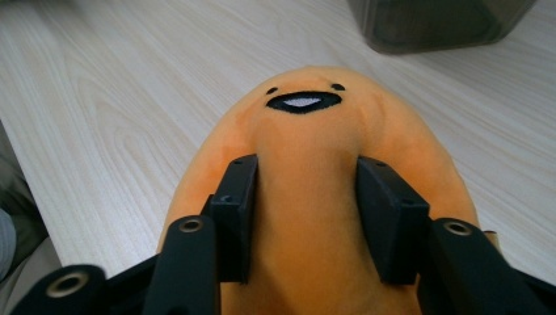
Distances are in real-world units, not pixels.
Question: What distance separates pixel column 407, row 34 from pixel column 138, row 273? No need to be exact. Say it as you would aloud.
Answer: twenty-five centimetres

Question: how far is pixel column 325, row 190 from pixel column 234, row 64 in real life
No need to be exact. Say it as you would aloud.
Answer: nineteen centimetres

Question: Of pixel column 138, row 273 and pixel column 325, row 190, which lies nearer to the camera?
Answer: pixel column 138, row 273

